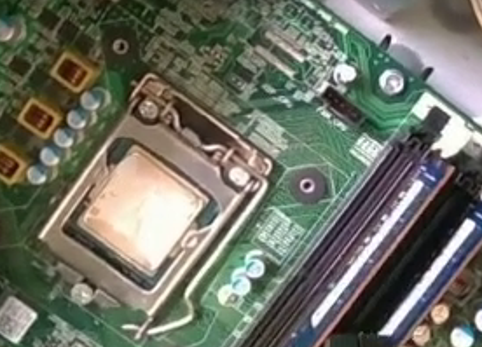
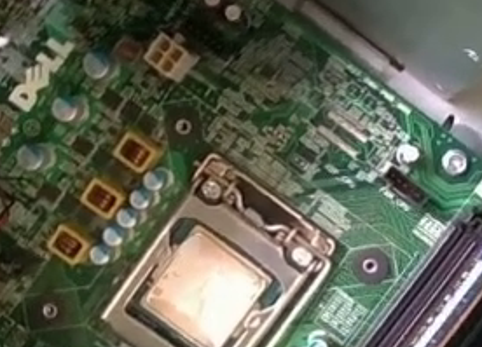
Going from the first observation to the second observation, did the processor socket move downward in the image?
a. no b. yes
b
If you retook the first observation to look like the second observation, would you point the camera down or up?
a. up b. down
a
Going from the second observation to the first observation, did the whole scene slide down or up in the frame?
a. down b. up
b
